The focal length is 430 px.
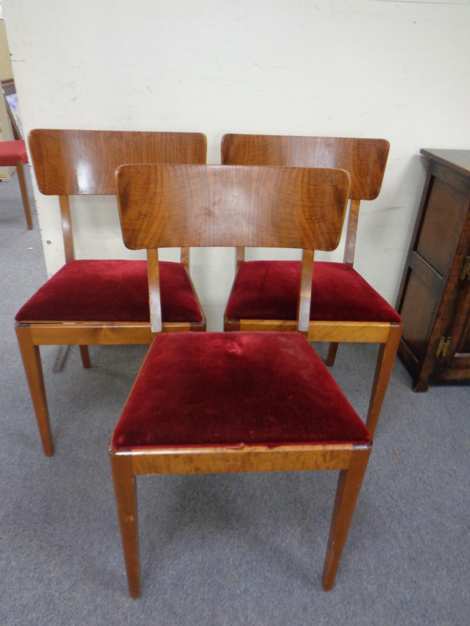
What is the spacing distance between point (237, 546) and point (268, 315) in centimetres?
57

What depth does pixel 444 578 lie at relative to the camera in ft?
3.26

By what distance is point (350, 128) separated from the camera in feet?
5.07

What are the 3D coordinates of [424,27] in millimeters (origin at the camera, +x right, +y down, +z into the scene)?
(618, -934, 1417)

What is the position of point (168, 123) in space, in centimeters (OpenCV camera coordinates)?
(-23, -65, 148)

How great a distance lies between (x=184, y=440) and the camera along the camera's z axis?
75 cm

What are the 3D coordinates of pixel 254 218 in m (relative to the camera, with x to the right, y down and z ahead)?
(0.05, -0.22, 1.03)

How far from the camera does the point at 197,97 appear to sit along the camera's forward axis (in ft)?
4.77

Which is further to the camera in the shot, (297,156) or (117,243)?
(117,243)

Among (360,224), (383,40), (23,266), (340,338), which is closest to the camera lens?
(340,338)

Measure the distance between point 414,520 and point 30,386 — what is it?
1.08m

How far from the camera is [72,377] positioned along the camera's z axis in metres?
1.62

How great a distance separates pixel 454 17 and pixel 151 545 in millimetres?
1812

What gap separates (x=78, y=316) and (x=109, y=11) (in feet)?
3.12

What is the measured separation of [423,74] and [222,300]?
109 centimetres

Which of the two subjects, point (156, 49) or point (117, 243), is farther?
point (117, 243)

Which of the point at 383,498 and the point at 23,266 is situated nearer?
the point at 383,498

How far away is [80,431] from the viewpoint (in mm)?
1371

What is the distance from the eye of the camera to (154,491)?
46.5 inches

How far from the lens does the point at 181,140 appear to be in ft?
4.29

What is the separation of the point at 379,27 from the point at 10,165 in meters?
2.25

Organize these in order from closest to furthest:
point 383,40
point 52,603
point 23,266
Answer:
point 52,603 → point 383,40 → point 23,266

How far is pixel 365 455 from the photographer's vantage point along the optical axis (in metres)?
0.79
